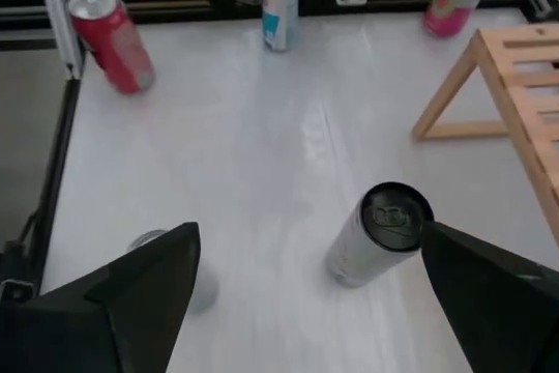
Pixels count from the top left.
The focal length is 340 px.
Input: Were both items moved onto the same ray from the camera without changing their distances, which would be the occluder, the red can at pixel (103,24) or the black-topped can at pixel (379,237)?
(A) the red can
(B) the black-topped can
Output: (B) the black-topped can
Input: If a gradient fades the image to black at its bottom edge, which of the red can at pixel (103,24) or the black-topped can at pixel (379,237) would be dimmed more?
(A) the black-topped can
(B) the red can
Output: (A) the black-topped can
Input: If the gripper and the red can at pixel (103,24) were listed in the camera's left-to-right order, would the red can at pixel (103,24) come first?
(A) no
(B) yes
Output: (B) yes
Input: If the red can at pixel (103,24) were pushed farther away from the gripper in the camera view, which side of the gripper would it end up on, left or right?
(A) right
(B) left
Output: (B) left
